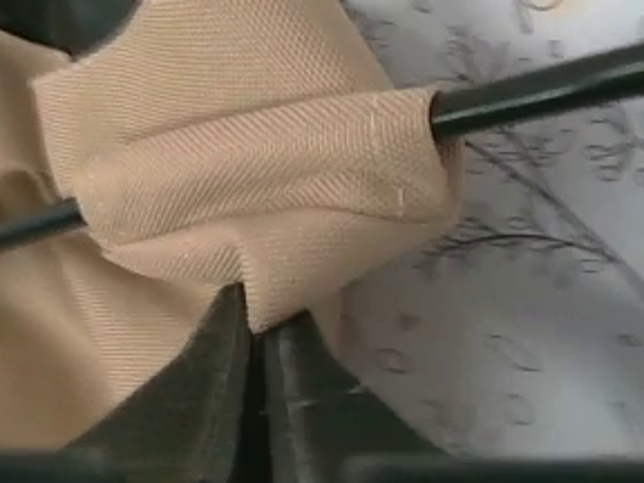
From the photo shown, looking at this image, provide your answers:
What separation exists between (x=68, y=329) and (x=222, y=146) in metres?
0.103

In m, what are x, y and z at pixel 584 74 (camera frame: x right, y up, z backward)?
(0.031, 0.020, -0.105)

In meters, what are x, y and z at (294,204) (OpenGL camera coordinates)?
(-0.004, 0.005, -0.122)

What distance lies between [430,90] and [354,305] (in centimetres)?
9.7

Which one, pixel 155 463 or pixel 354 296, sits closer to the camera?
pixel 155 463

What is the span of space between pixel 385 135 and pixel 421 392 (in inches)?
3.71

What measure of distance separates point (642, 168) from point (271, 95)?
0.068m

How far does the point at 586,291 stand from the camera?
163 mm

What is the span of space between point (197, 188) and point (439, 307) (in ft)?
0.254

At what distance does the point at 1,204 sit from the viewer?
18.7 cm

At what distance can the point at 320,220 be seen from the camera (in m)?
0.121

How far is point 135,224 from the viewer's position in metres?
0.131

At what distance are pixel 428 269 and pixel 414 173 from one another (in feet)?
0.246

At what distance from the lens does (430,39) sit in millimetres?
177

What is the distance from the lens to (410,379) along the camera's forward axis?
19.5cm

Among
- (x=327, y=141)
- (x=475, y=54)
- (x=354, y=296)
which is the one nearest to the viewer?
(x=327, y=141)

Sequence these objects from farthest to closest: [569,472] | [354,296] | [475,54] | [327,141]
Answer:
1. [354,296]
2. [475,54]
3. [327,141]
4. [569,472]

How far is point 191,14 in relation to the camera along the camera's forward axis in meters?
0.125

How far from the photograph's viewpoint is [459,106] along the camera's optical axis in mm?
110

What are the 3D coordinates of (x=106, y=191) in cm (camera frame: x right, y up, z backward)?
(-3.2, 0.8, -13.0)

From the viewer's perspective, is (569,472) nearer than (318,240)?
Yes

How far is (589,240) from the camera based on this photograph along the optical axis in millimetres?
161
